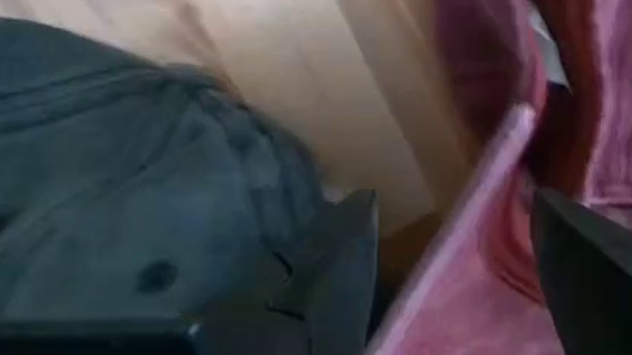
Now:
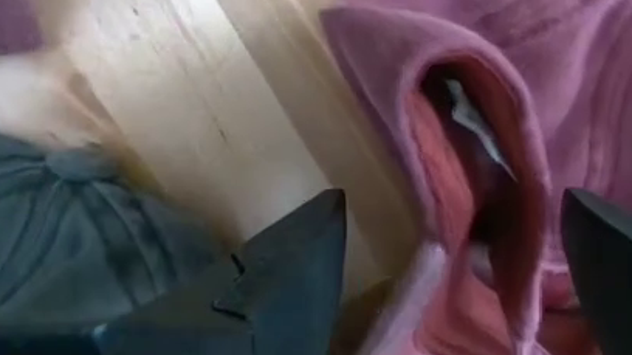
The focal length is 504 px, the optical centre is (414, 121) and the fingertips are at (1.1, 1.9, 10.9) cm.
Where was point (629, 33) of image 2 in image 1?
out of view
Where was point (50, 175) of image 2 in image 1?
[169, 80]
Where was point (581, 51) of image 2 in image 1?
[614, 5]
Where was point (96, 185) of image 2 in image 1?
[208, 90]
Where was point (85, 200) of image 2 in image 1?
[201, 100]
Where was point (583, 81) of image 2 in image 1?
[613, 35]
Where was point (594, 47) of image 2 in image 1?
[623, 6]
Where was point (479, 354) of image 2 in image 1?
[523, 276]
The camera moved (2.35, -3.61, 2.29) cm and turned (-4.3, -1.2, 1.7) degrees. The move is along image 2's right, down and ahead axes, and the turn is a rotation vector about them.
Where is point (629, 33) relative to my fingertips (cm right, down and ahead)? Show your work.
Match in image 1: out of view, so can't triangulate
Depth ≈ 16.5 cm
Right of the camera = (x - centre x) · depth / focal length = (629 - 414) · 16.5 / 504 = 7.0 cm
Down from the camera = (y - centre y) · depth / focal length = (33 - 121) · 16.5 / 504 = -2.9 cm
Offset = (right, down, depth) - fingertips = (7.0, -2.9, 16.5) - (1.1, 1.9, 10.9) = (5.9, -4.8, 5.6) cm
If I closed now, would that point be between the fingertips? no
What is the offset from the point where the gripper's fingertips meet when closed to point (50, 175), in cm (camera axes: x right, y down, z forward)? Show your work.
Match in image 1: (169, 80)
Lens distortion: small
Corrected for the turn = (169, 80) rotated by (4.3, 1.2, -1.7) degrees = (178, 49)
Shift in x = 178 - 50 = 128 px
Pixels from centre = 178 - 414 = -236 px
Depth = (focal length · move right - pixels from centre · move ahead) / shift = (504 · 2.35 - (-236) · 2.29) / 128 = (1184.4 - (-540.44)) / 128 = 1724.84 / 128 = 13.5 cm
Right of the camera = (x - centre x) · depth / focal length = (50 - 414) · 13.5 / 504 = -9.8 cm
Down from the camera = (y - centre y) · depth / focal length = (175 - 121) · 13.5 / 504 = 1.4 cm
Offset = (right, down, depth) - fingertips = (-9.8, 1.4, 13.5) - (1.1, 1.9, 10.9) = (-10.9, -0.5, 2.6) cm
If I closed now, would that point be between the fingertips? no
